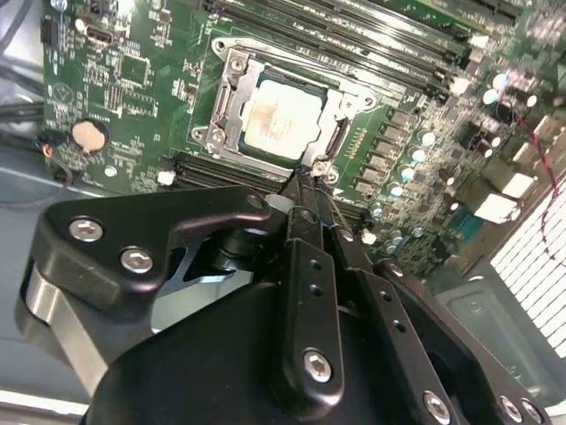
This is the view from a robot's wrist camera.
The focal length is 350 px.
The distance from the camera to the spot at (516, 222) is 0.23 m.
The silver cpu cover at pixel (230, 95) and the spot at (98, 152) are 0.10 m apart.
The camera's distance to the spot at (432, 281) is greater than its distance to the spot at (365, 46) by 0.09 m.
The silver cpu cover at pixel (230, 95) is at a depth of 0.21 m.
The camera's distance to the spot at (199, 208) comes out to 0.09 m.
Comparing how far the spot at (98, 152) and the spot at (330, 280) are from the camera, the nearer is the spot at (330, 280).
